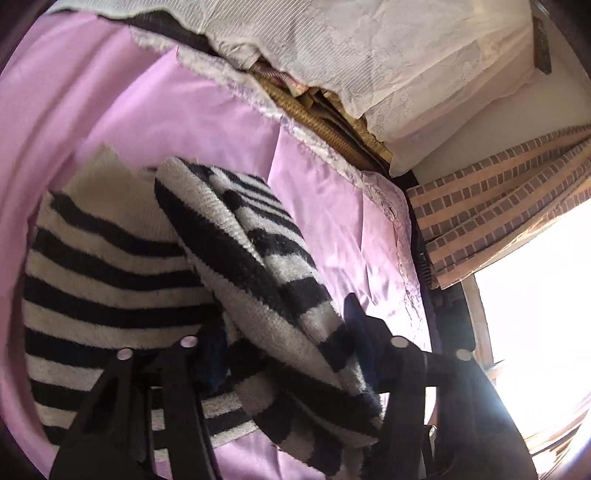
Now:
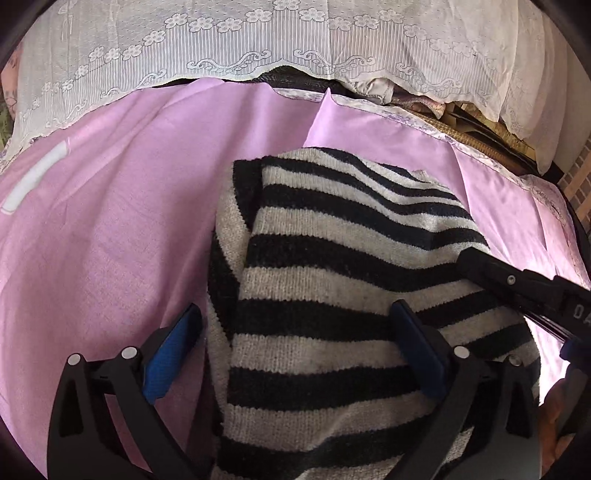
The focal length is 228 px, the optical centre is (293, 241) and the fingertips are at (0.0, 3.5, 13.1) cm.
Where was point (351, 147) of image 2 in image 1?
[159, 114]
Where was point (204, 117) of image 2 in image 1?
[49, 66]
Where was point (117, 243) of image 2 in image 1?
out of view
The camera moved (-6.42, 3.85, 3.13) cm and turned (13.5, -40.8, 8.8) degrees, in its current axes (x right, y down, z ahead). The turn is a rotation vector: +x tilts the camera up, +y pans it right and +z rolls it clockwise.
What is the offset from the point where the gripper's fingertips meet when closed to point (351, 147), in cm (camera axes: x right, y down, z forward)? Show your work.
In image 1: (159, 114)
Lens distortion: too large to triangulate
Estimated depth ≈ 25.8 cm
Right of the camera ≈ 7.1 cm
Down from the camera ≈ -11.7 cm
From the fingertips = (right, down, depth) − fingertips = (7.1, -11.7, 25.8) − (0.0, 3.5, 13.1) = (7.1, -15.2, 12.7) cm
Between the fingers? no
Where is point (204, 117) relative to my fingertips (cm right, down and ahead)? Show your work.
In image 1: (49, 66)
Lens distortion: too large to triangulate
Estimated depth ≈ 24.4 cm
Right of the camera ≈ -11.4 cm
Down from the camera ≈ -16.0 cm
From the fingertips = (right, down, depth) − fingertips = (-11.4, -16.0, 24.4) − (0.0, 3.5, 13.1) = (-11.4, -19.5, 11.3) cm
Between the fingers? no
